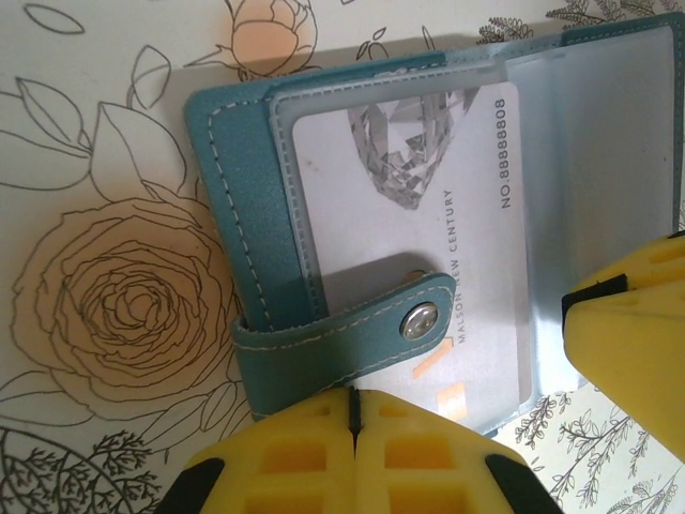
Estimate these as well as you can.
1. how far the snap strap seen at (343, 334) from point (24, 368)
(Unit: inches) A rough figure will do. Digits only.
2
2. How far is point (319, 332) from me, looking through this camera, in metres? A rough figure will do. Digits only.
0.08
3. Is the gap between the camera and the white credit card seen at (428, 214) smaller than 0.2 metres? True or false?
true
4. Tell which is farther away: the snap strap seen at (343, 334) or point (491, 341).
point (491, 341)
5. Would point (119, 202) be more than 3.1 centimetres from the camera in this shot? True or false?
true
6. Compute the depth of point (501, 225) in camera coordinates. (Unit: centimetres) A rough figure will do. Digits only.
10
